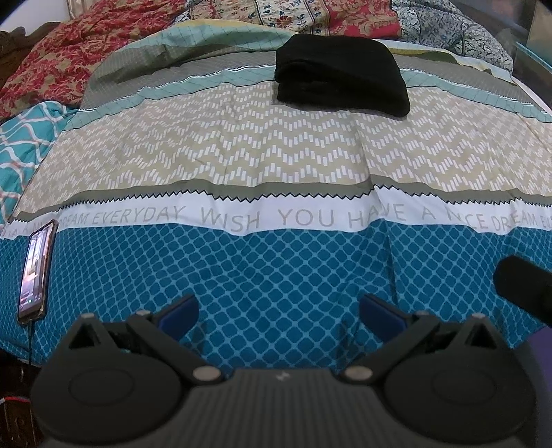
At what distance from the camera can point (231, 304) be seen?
0.625 feet

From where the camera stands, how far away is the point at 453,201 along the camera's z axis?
236 millimetres

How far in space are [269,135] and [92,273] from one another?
0.261 meters

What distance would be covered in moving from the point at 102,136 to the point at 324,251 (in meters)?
0.455

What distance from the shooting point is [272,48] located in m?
0.479

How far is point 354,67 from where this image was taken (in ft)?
0.989

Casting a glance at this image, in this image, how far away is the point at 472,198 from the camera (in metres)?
0.232

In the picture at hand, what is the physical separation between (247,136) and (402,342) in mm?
305

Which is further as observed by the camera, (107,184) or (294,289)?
(107,184)

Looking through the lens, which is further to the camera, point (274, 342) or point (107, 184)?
point (107, 184)

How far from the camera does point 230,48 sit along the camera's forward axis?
0.492 metres

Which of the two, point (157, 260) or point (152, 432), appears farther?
point (157, 260)

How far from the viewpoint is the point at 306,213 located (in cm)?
24.1

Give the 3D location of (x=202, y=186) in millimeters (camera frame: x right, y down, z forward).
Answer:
(-85, -53, 260)

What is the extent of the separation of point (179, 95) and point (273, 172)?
0.309m

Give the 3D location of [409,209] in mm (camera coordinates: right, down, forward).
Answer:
(120, -26, 223)

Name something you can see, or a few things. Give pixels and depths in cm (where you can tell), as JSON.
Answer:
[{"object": "pants", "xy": [340, 74], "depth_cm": 29.6}, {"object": "bedspread", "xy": [276, 272], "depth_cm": 20.8}, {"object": "phone", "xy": [35, 272]}]

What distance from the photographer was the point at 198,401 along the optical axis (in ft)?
0.158
